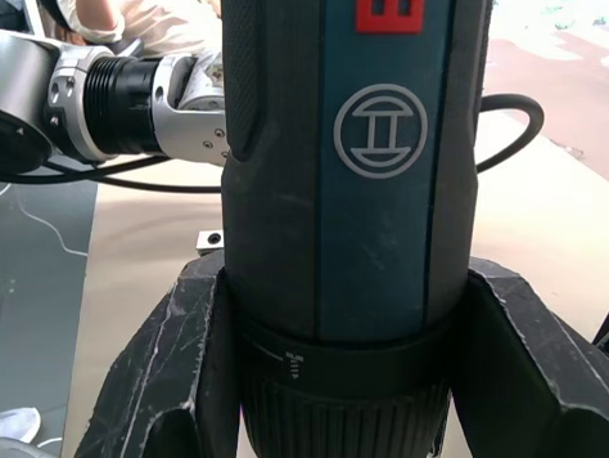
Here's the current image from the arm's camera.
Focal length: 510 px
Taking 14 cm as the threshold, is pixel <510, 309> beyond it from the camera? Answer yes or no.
No
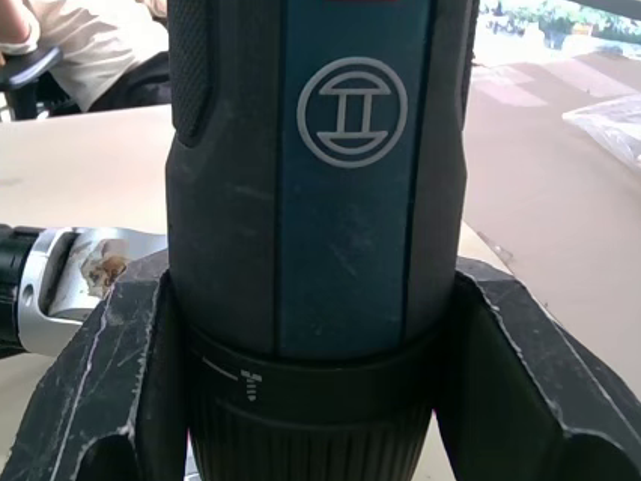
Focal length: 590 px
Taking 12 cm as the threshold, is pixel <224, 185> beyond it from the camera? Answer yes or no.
No
